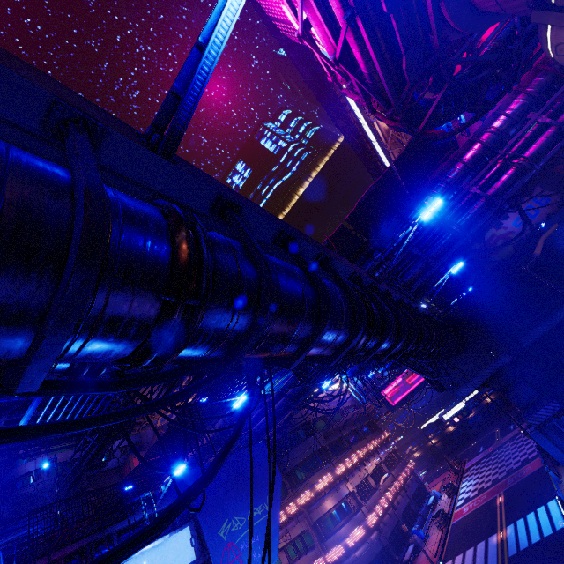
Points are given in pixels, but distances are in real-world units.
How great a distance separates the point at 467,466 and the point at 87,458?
4807 centimetres

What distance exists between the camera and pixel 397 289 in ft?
64.6

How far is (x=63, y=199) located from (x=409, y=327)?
10.2 m

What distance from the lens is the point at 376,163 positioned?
2303 inches

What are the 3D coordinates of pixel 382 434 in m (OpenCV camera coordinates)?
(14.45, 21.76, 40.38)

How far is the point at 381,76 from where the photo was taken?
9.51 meters

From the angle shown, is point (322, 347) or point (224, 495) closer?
point (322, 347)

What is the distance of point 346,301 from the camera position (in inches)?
230

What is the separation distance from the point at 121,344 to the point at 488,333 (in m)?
30.8

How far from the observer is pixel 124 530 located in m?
13.7

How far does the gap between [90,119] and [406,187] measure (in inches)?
801

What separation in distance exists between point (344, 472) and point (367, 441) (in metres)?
9.88

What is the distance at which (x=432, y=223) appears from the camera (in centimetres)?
1903

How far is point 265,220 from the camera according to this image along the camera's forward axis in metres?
4.89

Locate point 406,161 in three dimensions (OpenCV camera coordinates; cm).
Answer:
(778, -750, 1759)

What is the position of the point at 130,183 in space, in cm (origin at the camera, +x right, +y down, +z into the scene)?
(-183, -119, 341)

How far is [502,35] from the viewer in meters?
12.3

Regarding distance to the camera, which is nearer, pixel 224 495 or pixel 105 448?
pixel 224 495

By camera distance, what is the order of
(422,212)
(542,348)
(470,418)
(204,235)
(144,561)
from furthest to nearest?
(470,418) → (542,348) → (144,561) → (422,212) → (204,235)

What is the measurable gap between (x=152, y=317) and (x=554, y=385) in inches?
1292

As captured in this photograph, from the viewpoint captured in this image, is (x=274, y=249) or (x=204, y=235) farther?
(x=274, y=249)

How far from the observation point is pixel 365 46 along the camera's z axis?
922 cm

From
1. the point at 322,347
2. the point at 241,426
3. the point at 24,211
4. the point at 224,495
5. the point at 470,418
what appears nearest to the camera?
the point at 24,211
